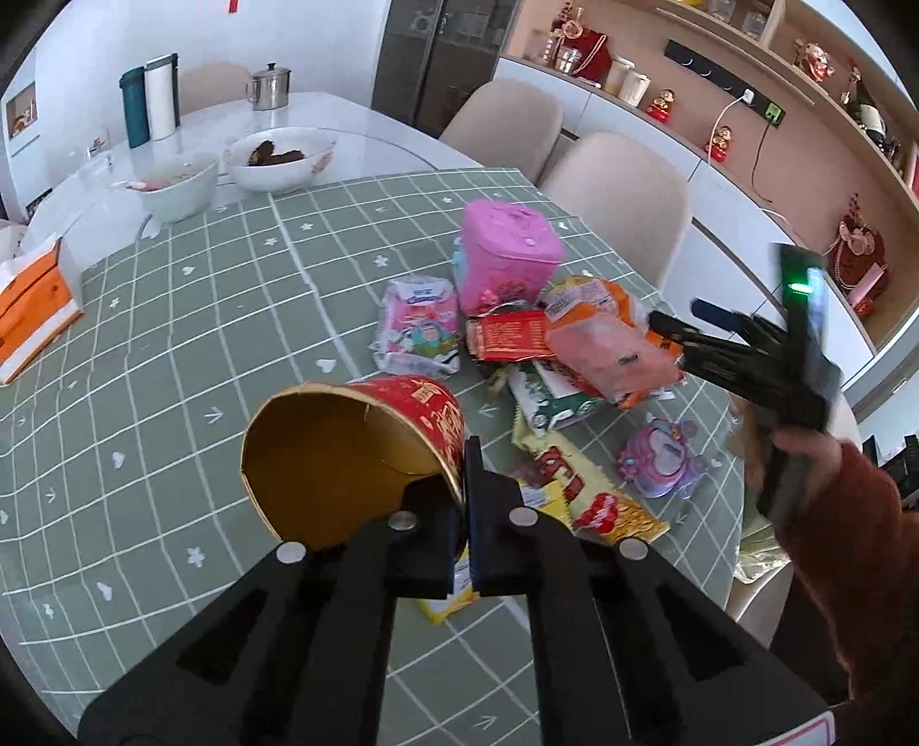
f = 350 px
<question>If the yellow snack wrapper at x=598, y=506 were pushed directly toward the centre of the photo, which way would it move in the image, left or right?</question>
<answer>Left</answer>
<question>If the hand sits mid-frame, which side of it, right or left, has less room to spare because of the yellow snack wrapper?</question>
<answer>Right</answer>
